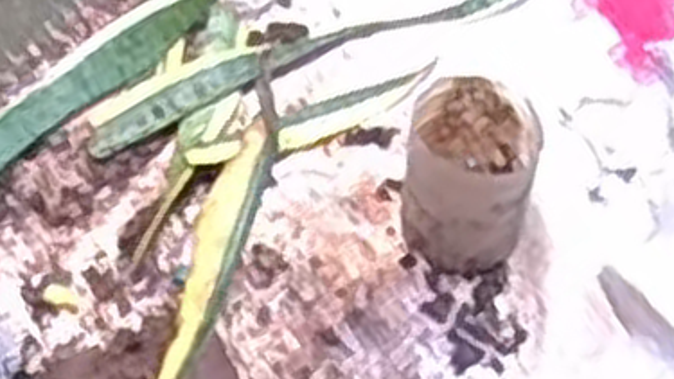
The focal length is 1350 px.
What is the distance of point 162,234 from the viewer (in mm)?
765

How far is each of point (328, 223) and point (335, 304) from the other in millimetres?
50

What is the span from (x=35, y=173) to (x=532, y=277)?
29.2 centimetres

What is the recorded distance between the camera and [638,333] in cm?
72.8

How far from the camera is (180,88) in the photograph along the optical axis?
0.804 meters

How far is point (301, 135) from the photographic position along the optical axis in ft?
2.625

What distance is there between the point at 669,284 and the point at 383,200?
163 millimetres

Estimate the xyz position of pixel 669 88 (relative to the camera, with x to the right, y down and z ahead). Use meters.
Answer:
(0.195, -0.059, 0.804)

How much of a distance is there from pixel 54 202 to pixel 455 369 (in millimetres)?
247

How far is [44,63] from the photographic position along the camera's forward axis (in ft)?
2.692

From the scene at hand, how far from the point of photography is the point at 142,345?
0.686 metres

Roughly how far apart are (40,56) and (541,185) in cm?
31.3

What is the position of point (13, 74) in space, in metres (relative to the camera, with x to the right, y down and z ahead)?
(-0.198, -0.070, 0.814)

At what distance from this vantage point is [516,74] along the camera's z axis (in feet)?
2.677

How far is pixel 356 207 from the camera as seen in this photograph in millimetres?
779

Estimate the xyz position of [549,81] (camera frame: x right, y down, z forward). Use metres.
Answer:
(0.126, -0.065, 0.812)

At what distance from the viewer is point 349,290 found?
2.470 ft

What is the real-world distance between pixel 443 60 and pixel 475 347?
176 millimetres
